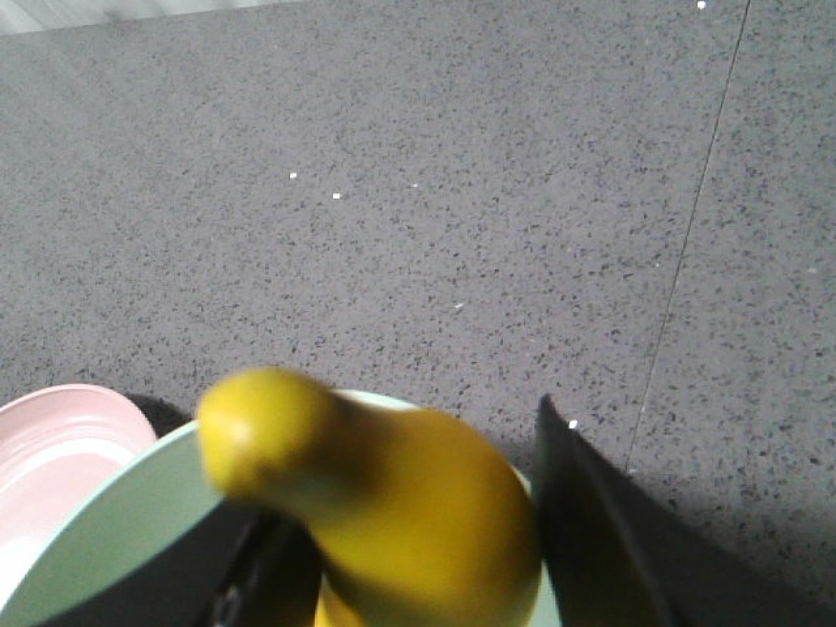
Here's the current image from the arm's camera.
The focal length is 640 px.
the plate @ 68,436 along-axis offset from fingertips	19.8 centimeters.
the plate @ 68,436 lateral position vs fingertips	Left: 18.8 centimeters.
